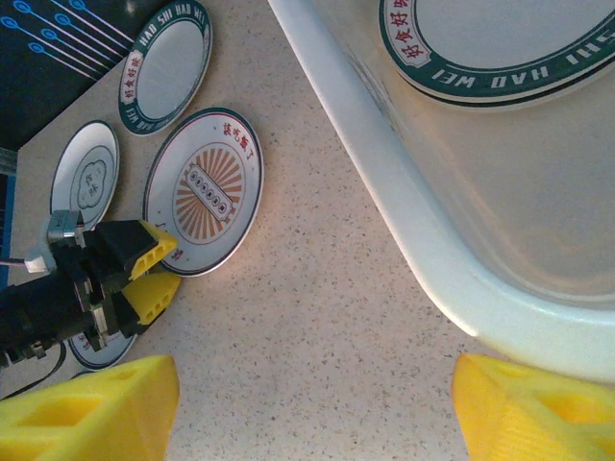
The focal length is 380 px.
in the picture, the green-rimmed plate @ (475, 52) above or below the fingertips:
Above
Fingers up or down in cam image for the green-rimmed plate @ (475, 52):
Up
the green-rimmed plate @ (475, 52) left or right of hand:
Right
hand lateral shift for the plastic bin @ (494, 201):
Right 122 millimetres
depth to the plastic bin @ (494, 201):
250 millimetres
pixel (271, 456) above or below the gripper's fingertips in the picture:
Below
